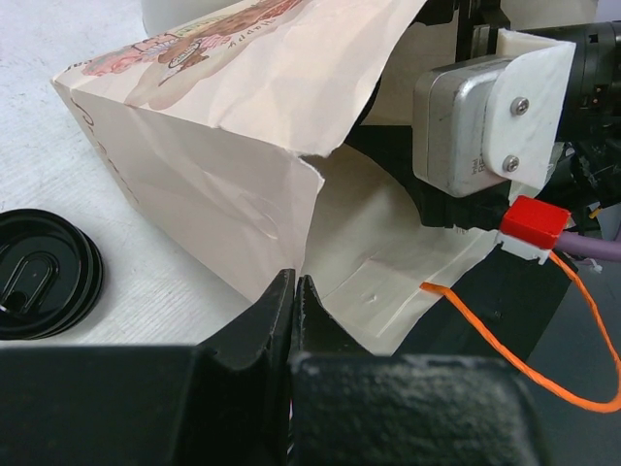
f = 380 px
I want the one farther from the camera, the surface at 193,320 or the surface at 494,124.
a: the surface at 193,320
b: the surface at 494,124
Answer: a: the surface at 193,320
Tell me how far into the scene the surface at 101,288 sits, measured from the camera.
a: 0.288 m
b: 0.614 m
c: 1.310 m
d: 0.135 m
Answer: a: 0.288 m
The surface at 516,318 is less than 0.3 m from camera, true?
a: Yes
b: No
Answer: b: No
